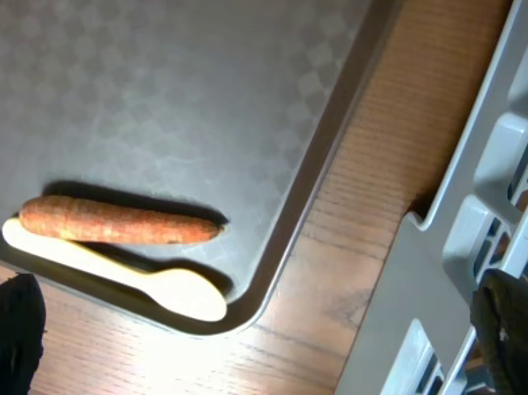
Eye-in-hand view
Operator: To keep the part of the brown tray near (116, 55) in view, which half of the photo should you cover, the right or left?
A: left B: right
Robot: B
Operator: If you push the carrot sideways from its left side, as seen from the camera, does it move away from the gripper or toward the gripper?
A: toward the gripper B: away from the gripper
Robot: A
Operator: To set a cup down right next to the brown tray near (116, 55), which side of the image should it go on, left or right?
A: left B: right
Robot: A
